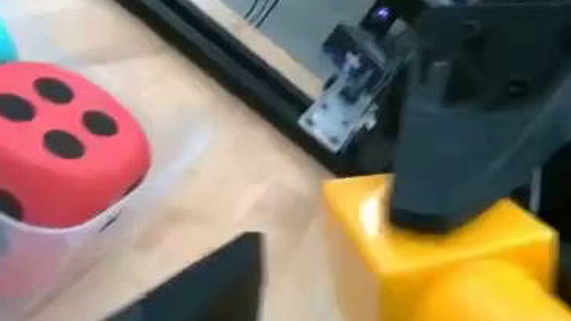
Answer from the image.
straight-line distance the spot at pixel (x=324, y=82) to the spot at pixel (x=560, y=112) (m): 0.511
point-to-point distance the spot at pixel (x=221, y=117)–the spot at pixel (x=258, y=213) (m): 0.112
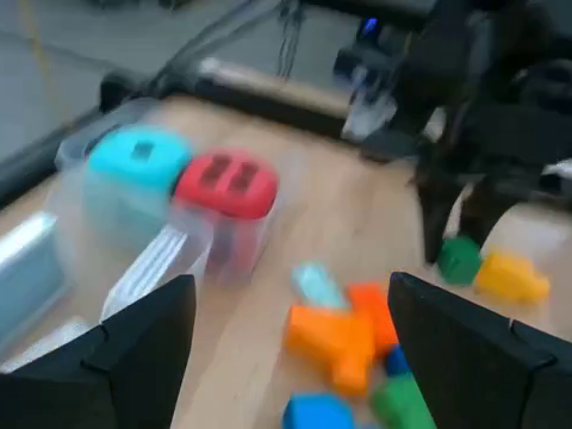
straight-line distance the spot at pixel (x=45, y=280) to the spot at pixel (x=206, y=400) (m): 0.147
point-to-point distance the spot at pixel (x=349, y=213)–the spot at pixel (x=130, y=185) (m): 0.252
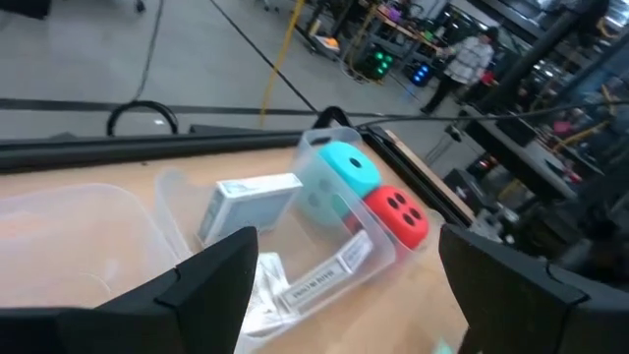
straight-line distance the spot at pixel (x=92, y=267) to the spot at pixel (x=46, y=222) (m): 0.050
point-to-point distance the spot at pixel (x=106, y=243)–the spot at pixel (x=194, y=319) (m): 0.232
